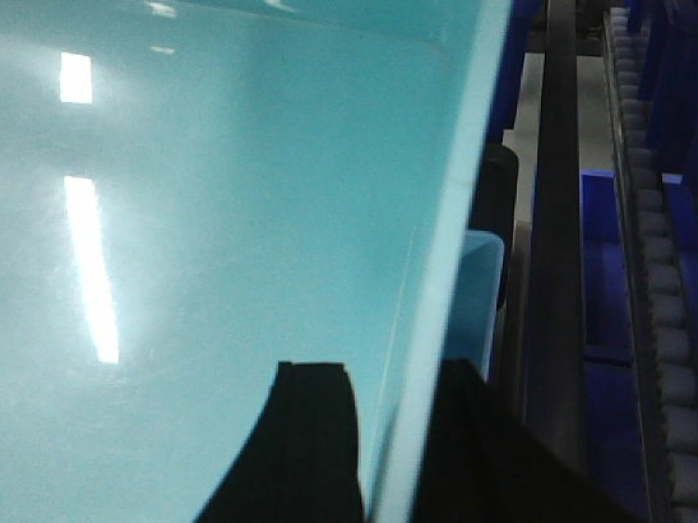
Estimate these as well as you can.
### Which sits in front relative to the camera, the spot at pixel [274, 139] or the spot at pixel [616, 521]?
The spot at pixel [616, 521]

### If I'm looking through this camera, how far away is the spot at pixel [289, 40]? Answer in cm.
21.1 cm

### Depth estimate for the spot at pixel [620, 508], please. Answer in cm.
7.1 cm

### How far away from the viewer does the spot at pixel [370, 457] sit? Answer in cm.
17.1 cm

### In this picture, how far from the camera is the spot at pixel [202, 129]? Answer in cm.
20.6 cm

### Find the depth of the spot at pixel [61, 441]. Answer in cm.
18.5 cm

